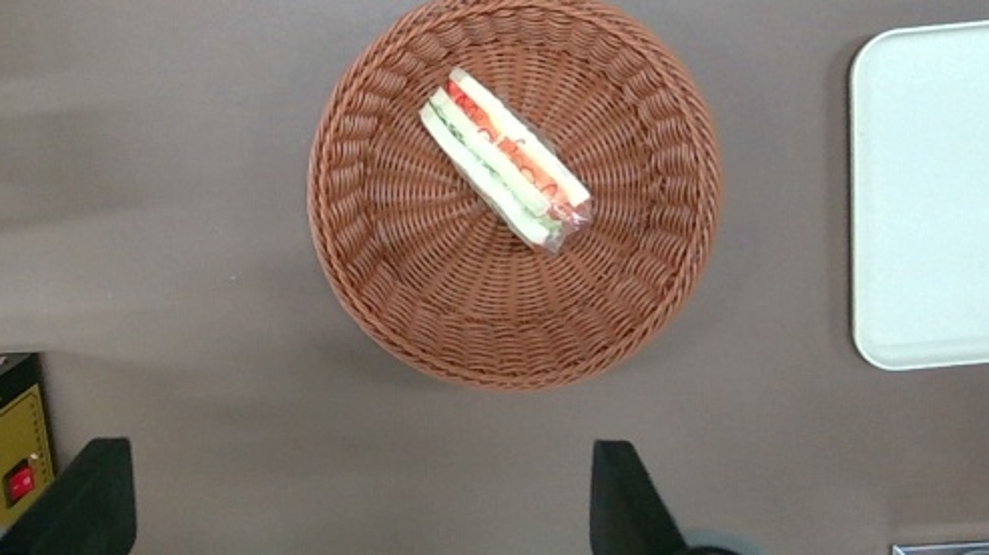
What is the depth value of the round reddish-brown basket?
1) 85.8 cm
2) 59.3 cm
2

Can you tell me whether the sandwich or the cream tray is closer to the camera?
1) the sandwich
2) the cream tray
1

Grasp planning: width of the sandwich?
1) 7.9 cm
2) 3.5 cm
3) 5.2 cm
3

Q: distance between the sandwich near (504,161) and the cream tray near (965,195)?
1) 14.1 cm
2) 8.7 cm
3) 37.4 cm
4) 23.0 cm
3

